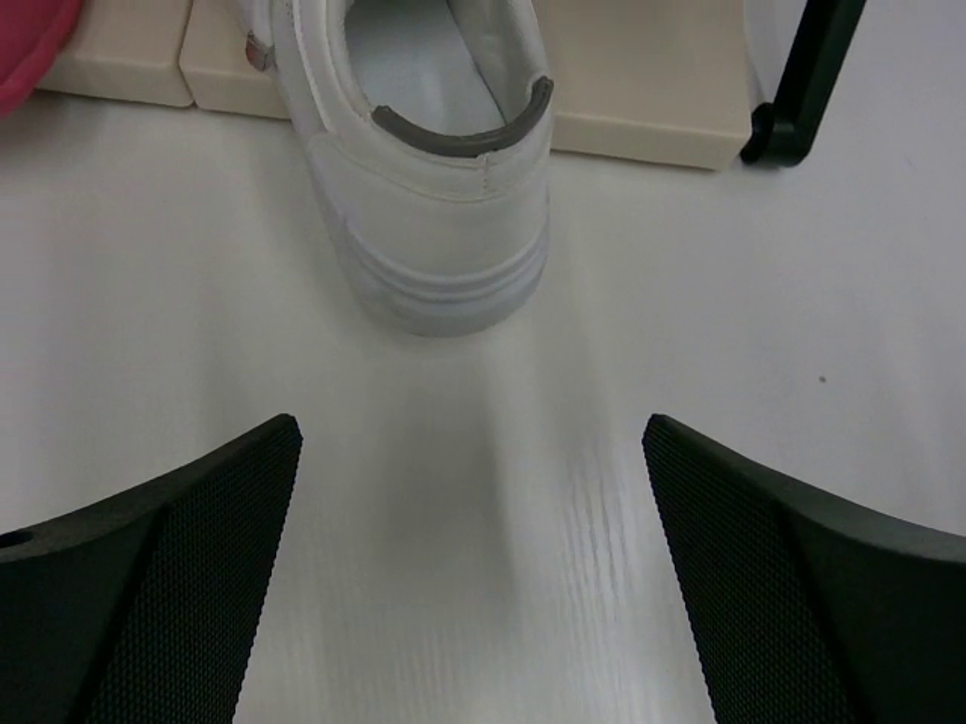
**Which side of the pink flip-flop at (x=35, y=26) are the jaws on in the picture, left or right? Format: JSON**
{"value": "right"}

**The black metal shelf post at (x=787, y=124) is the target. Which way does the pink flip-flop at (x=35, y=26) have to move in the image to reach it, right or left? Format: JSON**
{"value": "right"}

